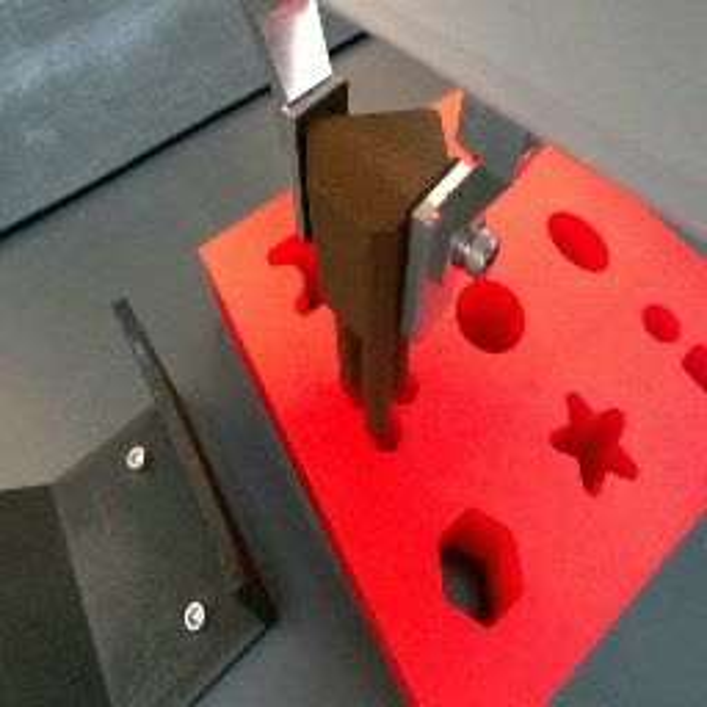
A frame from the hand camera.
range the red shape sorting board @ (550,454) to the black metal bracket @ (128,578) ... 8 inches
